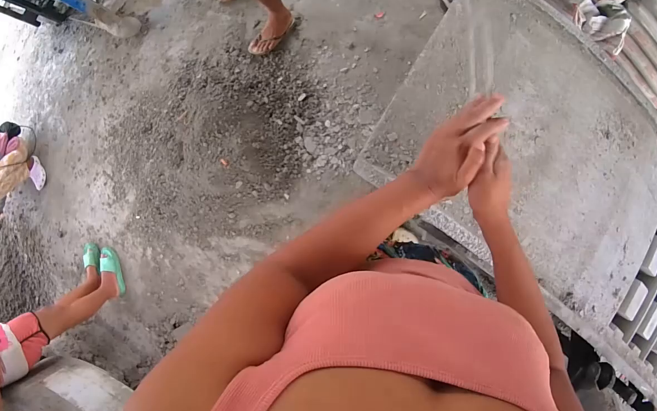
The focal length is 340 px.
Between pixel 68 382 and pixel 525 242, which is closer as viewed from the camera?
pixel 525 242

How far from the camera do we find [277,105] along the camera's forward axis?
4.445 feet

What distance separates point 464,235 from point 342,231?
0.754 ft

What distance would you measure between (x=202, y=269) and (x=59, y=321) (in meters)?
0.669

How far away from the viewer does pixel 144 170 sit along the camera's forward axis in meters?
1.414

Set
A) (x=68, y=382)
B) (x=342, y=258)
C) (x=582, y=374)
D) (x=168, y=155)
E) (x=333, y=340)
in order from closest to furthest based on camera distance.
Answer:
(x=333, y=340), (x=342, y=258), (x=582, y=374), (x=68, y=382), (x=168, y=155)

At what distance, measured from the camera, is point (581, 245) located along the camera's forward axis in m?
0.505

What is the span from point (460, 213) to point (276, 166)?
0.934 m

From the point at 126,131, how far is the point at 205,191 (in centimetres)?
58.5

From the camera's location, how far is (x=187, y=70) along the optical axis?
139.2 cm

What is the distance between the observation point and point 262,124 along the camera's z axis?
1.335 metres

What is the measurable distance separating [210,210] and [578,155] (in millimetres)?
1273

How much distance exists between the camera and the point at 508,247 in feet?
1.265

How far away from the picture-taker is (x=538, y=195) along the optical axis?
0.511 metres

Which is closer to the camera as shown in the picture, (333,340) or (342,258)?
(333,340)

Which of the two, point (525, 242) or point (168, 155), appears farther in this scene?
point (168, 155)

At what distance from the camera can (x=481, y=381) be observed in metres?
0.202

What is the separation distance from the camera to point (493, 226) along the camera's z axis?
39.3 centimetres

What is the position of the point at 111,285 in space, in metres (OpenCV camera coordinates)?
(-1.057, 0.361, 1.397)

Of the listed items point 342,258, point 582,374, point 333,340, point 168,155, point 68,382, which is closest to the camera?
point 333,340

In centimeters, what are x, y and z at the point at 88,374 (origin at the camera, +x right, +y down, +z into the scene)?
(-85.0, 56.9, 88.3)

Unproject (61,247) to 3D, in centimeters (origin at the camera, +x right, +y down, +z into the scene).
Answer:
(-149.2, 18.6, 148.9)

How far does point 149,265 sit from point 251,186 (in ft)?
2.113
